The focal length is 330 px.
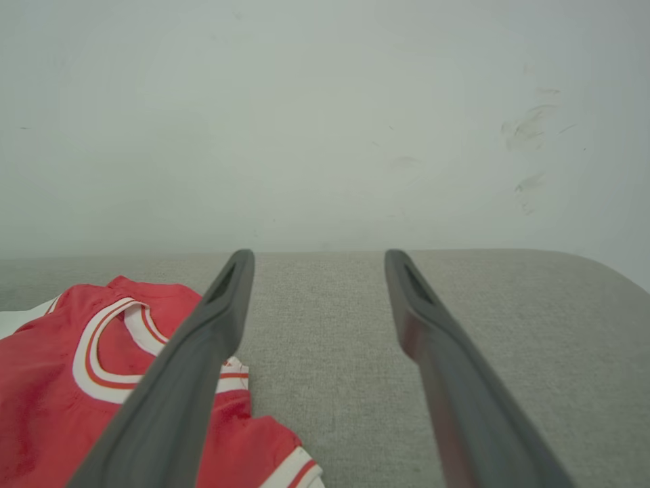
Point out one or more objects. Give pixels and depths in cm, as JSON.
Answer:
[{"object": "pale wall", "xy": [318, 102], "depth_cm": 51.4}]

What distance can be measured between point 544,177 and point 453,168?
6.07 inches

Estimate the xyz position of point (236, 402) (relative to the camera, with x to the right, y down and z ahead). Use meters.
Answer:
(-0.054, 0.096, 0.198)

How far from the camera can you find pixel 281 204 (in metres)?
0.592

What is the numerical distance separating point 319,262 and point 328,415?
20.8cm

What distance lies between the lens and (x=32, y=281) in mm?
377

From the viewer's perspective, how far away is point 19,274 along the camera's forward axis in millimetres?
401

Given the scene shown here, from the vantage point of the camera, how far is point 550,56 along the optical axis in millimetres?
474

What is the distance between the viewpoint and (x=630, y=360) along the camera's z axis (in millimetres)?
246

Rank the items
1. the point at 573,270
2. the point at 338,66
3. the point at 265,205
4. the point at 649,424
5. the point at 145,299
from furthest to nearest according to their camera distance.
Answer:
the point at 265,205, the point at 338,66, the point at 573,270, the point at 145,299, the point at 649,424

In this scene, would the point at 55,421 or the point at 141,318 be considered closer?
the point at 55,421

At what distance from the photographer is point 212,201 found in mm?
593

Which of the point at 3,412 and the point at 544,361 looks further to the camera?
the point at 544,361

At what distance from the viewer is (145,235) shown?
2.061ft

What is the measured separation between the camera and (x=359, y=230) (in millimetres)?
610

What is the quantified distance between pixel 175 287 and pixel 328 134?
1.136ft

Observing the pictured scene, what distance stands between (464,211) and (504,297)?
0.298 meters

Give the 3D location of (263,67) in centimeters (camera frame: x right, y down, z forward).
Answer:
(-9.5, -26.9, 49.5)
